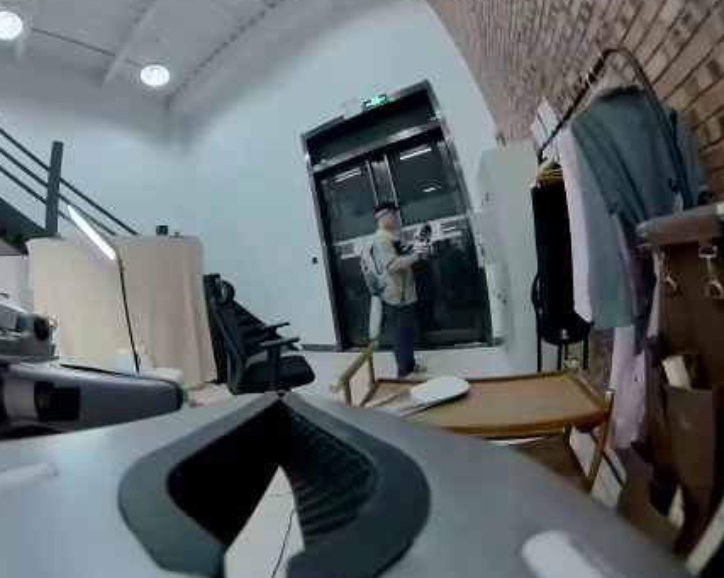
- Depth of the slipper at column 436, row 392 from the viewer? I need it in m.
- 0.76 m
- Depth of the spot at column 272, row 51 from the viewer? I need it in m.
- 3.19 m
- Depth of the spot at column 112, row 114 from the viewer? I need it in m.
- 2.58 m
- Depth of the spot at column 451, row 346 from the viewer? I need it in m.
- 3.25 m
